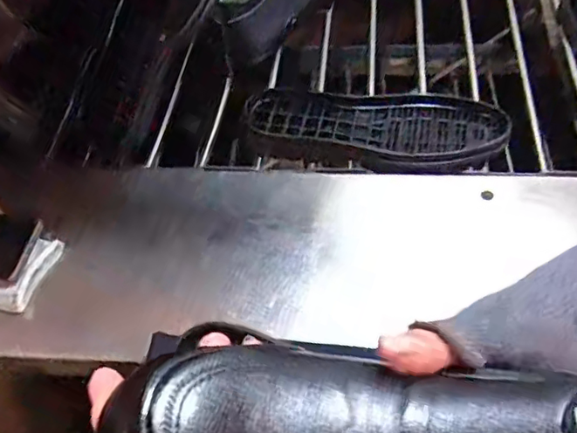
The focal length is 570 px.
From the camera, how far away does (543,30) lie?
93.7 cm

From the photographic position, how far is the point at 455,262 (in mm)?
570

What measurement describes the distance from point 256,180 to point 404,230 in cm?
16.6

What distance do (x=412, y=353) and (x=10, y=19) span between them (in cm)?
62.1

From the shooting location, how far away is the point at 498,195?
588 mm

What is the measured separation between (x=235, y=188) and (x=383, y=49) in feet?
1.959

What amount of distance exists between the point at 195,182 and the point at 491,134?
33.7 centimetres

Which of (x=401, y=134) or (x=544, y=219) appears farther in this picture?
(x=401, y=134)

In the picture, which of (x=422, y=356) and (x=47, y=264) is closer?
(x=422, y=356)

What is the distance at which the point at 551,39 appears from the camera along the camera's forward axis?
3.024ft

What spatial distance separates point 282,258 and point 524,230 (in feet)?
0.810

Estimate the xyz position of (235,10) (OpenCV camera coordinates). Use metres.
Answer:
(-0.067, -0.261, 0.719)

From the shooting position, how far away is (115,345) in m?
0.700

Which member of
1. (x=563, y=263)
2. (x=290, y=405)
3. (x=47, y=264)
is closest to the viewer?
(x=290, y=405)

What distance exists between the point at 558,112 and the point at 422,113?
16.99 inches

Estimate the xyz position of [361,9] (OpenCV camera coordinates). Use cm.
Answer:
(13.3, -37.6, 102.6)

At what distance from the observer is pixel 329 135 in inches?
25.94

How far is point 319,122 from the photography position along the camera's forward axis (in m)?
0.665

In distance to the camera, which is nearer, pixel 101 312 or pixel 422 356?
pixel 422 356

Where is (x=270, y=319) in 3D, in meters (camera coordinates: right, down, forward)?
(-0.017, 0.096, 0.530)

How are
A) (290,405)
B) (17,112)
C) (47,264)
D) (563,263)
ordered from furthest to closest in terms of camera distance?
(17,112), (47,264), (563,263), (290,405)

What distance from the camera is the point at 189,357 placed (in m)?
0.225

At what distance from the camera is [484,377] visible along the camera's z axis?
0.262m
